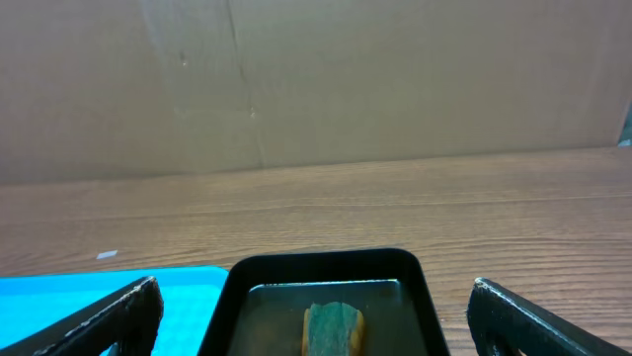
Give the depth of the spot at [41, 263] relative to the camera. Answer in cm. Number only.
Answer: 44.8
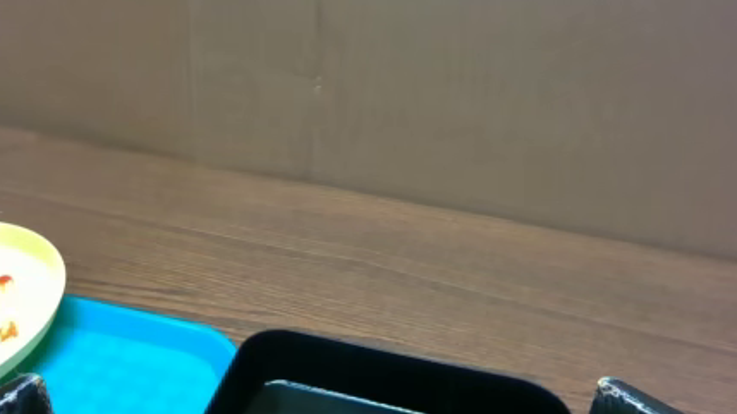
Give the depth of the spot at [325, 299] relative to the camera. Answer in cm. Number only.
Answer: 44.8
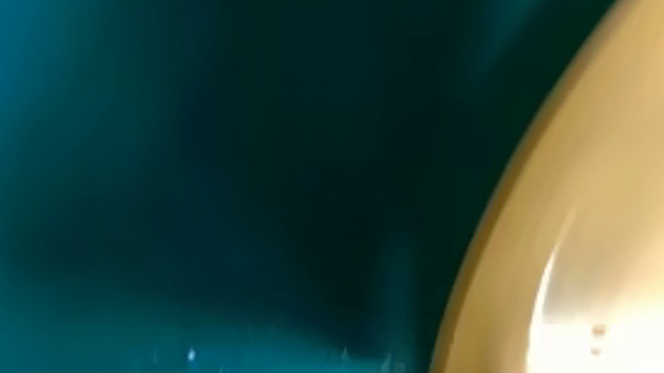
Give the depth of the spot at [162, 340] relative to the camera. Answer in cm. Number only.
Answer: 11.1
